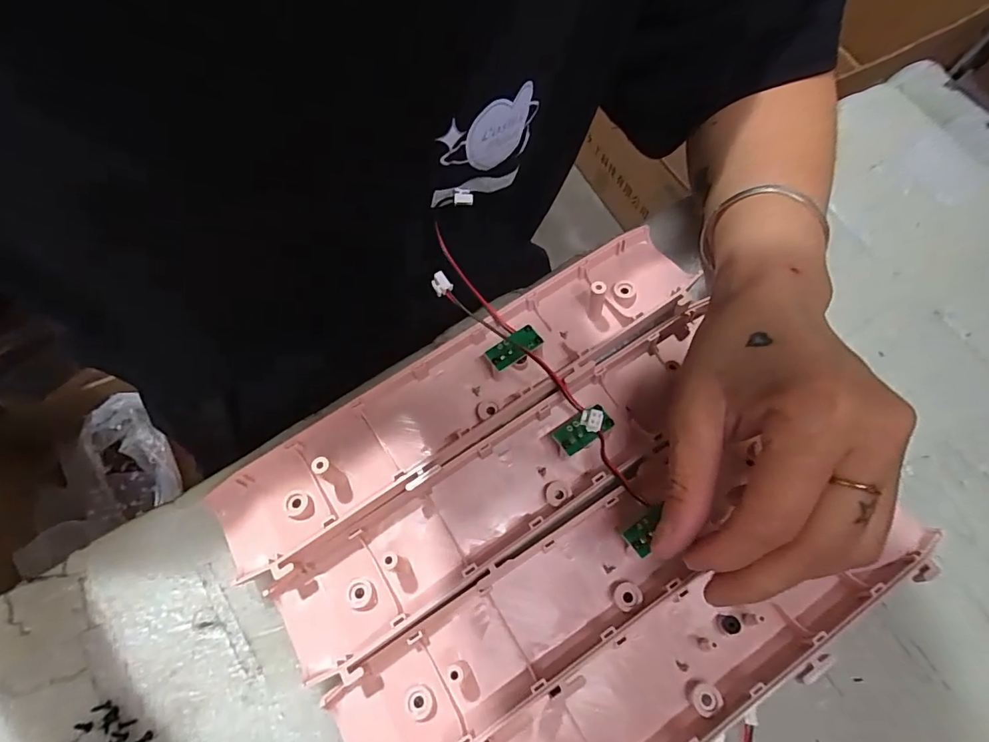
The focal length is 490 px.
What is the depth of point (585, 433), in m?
0.243
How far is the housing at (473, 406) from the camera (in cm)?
25.6
